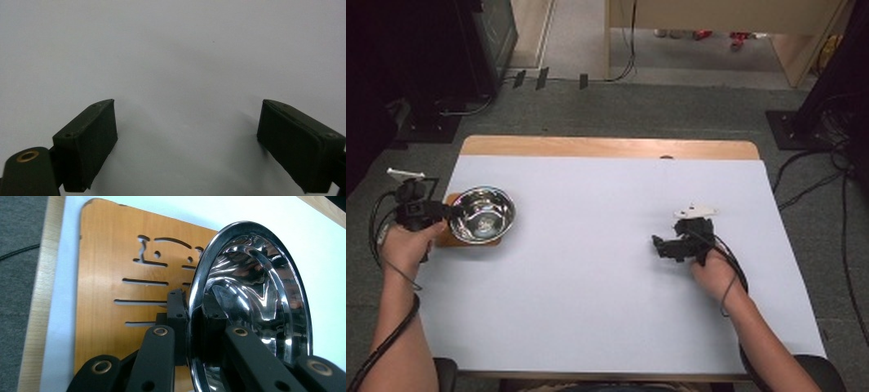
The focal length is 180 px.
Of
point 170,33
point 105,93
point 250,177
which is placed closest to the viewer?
point 250,177

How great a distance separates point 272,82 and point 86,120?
0.114 meters

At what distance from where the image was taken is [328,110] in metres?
0.110

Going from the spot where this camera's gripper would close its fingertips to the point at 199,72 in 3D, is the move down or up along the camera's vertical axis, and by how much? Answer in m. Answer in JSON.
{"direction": "up", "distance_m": 0.024}

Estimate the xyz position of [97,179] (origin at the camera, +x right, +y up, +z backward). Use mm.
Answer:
(-38, -42, -90)

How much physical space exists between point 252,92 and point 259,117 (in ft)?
0.057

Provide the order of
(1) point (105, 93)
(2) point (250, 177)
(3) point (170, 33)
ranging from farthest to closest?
(3) point (170, 33)
(1) point (105, 93)
(2) point (250, 177)

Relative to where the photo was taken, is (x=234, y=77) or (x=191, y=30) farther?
(x=191, y=30)

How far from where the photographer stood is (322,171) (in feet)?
0.185

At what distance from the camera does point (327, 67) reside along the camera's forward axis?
0.410 ft

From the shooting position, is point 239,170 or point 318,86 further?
point 318,86

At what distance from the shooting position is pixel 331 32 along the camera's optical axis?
0.141 metres

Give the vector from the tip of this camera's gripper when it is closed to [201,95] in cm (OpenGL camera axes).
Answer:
(1.0, 0.8, -0.1)

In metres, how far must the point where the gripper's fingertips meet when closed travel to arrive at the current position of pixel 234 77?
0.040

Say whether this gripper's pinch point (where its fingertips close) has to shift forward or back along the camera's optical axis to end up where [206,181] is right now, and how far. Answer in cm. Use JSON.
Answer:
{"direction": "back", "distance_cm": 2.2}

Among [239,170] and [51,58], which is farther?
[51,58]

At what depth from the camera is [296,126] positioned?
64mm

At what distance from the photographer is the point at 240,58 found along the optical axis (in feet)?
0.421

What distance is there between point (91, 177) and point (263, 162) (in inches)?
3.30

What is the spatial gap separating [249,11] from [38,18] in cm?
18.0

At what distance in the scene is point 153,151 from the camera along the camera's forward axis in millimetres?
97

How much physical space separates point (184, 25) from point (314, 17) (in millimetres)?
112

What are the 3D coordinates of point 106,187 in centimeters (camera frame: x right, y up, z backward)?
(-3.3, -4.5, -8.9)

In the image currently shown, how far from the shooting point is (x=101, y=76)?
0.120 meters

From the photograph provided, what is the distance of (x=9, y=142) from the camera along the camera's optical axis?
98 mm

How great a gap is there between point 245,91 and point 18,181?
0.114 metres

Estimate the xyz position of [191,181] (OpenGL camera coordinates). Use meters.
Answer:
(0.010, -0.043, -0.090)
